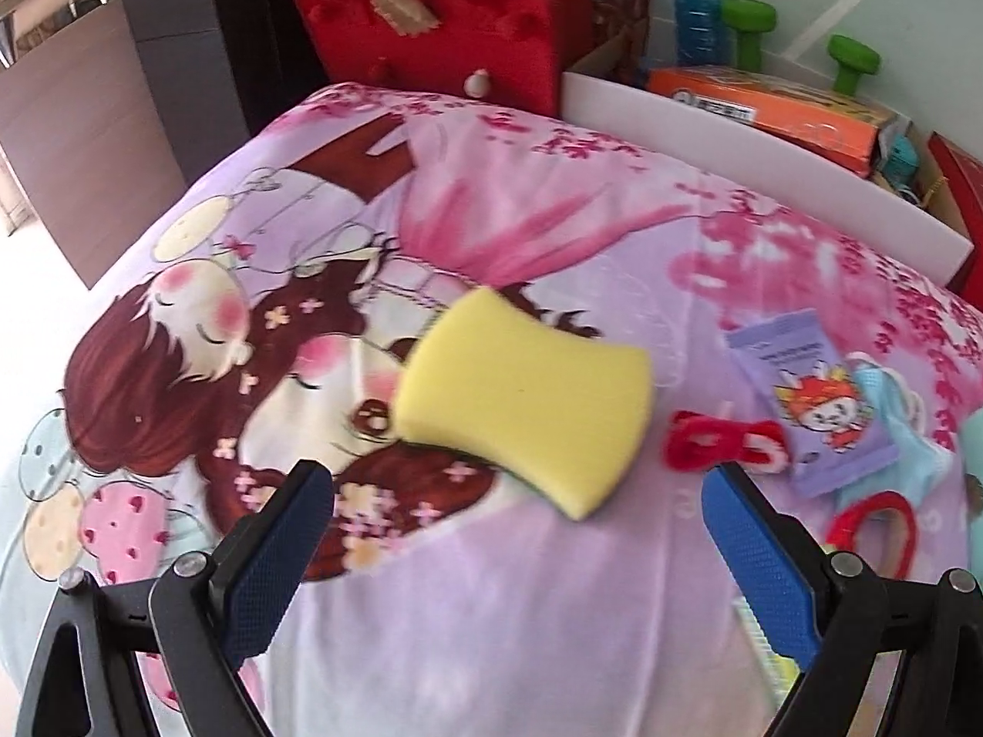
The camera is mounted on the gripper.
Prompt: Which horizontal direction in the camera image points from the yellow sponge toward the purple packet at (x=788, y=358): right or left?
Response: Right

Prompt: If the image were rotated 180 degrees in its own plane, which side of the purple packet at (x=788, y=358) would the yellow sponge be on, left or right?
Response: Right

